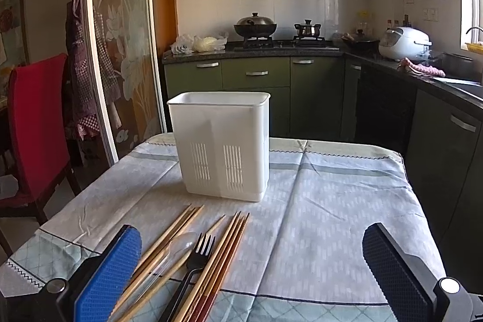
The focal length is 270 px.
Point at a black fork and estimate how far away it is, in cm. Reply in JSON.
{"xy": [194, 269], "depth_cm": 29.8}
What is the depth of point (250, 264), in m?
0.309
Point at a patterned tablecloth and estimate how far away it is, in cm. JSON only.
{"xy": [331, 216], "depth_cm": 37.7}
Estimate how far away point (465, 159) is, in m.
0.693
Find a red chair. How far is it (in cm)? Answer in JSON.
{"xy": [39, 128], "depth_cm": 93.1}
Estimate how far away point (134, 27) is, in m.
1.289
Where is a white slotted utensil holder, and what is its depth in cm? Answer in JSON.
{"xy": [223, 145], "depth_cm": 38.3}
